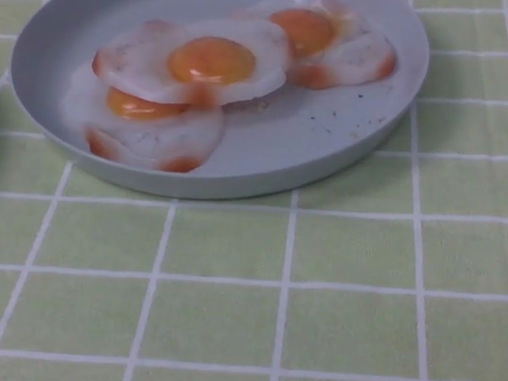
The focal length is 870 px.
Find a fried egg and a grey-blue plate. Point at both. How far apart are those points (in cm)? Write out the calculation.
Fried egg: at (206, 63), depth: about 37.9 cm
Grey-blue plate: at (292, 143), depth: about 36.8 cm
Gap across the image: about 5.1 cm
Depth gap = 37.9 - 36.8 = 1.1 cm
Straight-line distance = sqrt(gap across the image^2 + depth gap^2) = sqrt(5.1^2 + 1.1^2) = 5.2 cm
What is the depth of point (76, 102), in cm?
38.7
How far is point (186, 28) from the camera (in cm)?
41.0
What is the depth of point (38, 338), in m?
0.30
